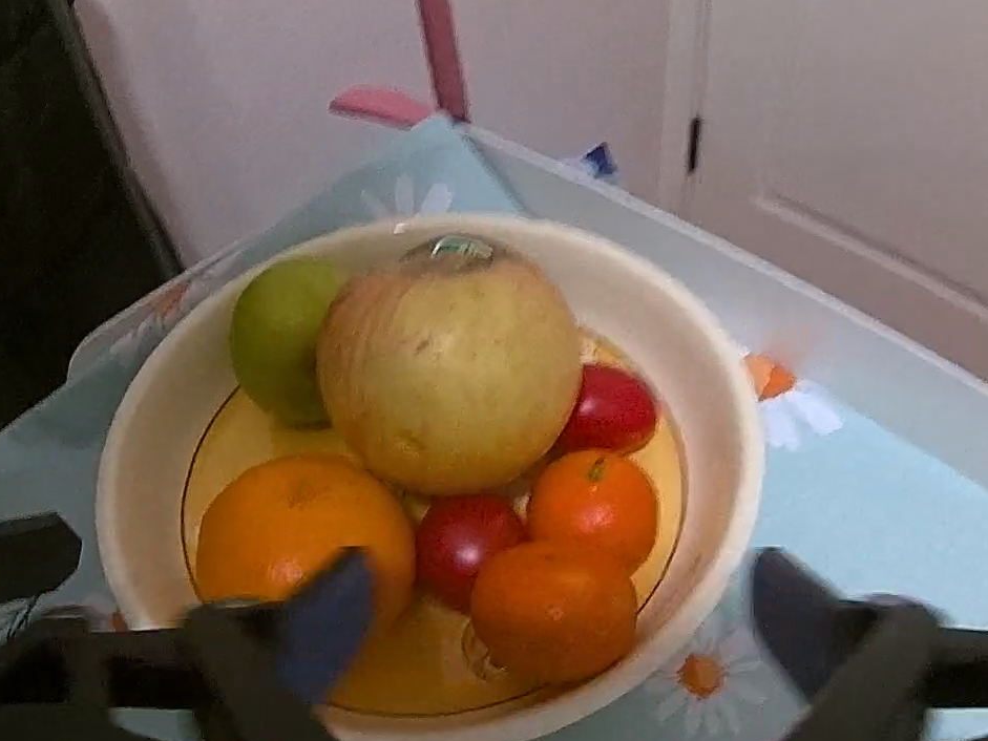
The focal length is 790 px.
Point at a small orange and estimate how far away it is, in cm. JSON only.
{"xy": [594, 494], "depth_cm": 20.5}
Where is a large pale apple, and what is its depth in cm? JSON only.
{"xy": [448, 358], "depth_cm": 18.3}
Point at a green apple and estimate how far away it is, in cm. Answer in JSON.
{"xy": [285, 300], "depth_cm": 23.0}
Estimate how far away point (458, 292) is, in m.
0.19
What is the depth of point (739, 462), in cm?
21.3
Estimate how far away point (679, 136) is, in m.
1.35
